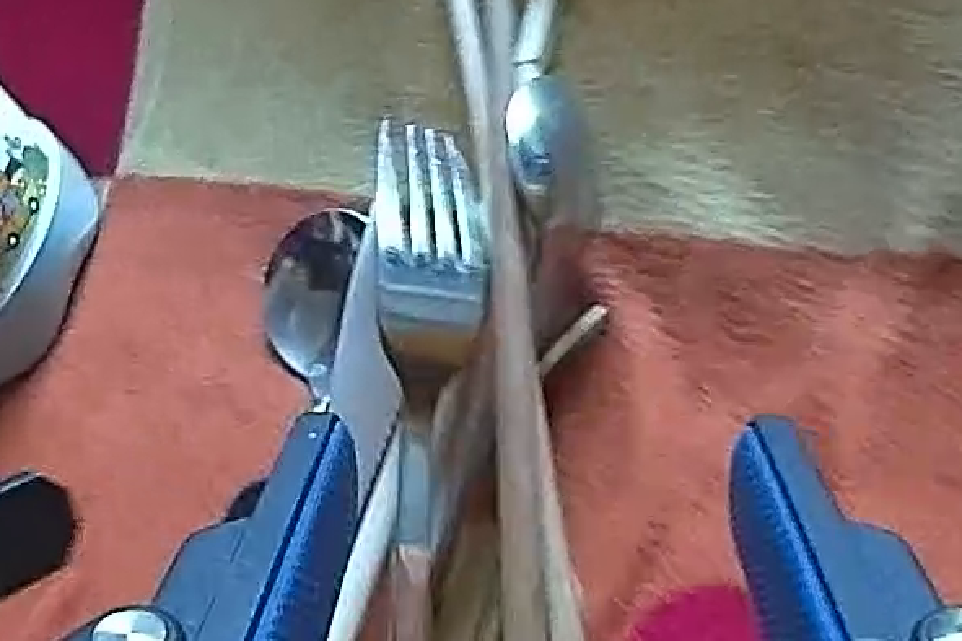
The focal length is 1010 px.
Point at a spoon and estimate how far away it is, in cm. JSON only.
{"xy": [313, 264], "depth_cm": 24.2}
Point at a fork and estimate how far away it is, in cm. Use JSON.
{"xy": [430, 226], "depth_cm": 20.3}
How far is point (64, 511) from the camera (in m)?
0.161
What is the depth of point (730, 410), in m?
0.205
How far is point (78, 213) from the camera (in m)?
0.289
